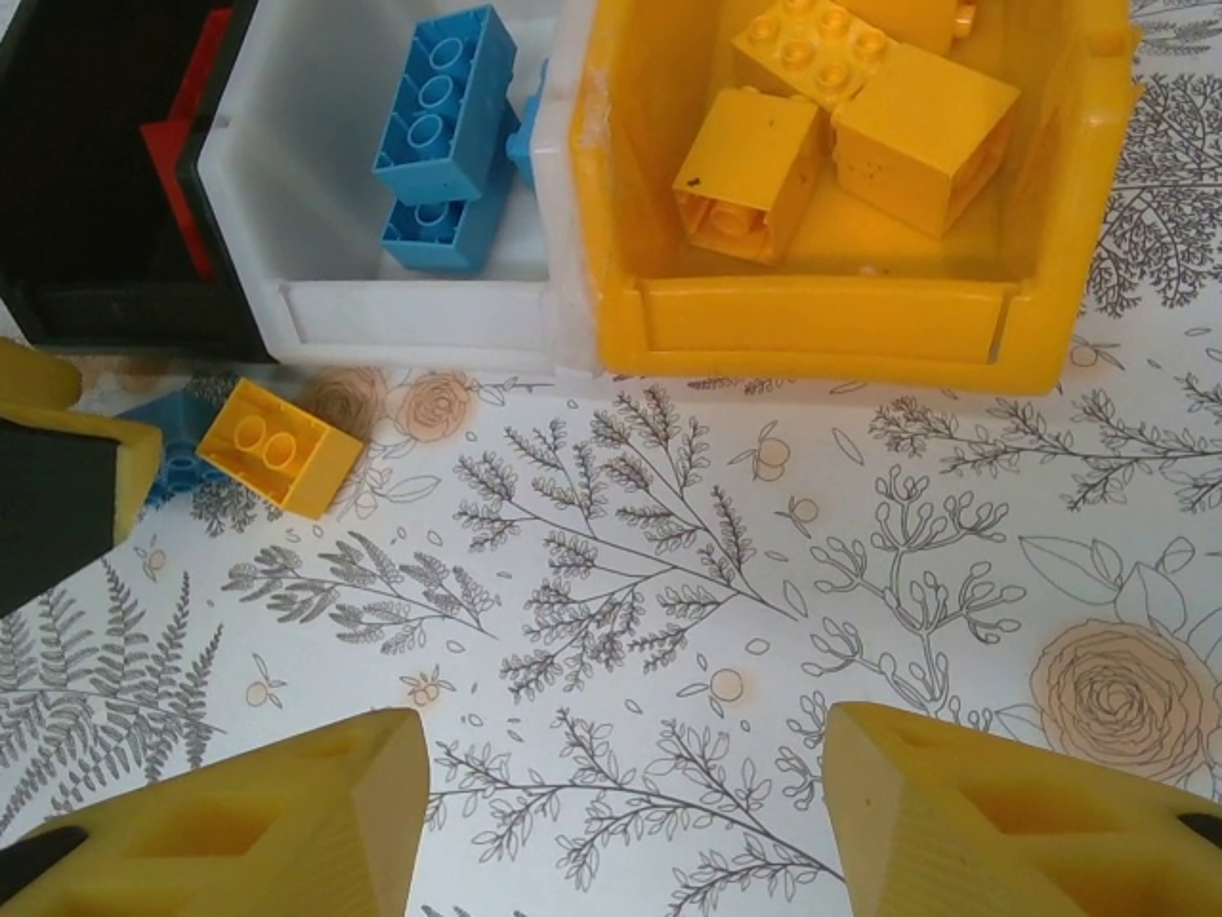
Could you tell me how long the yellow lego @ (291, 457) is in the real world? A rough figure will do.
5 cm
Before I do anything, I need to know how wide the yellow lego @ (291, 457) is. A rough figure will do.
3 cm
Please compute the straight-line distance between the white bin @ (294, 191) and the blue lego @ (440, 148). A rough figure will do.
5 cm
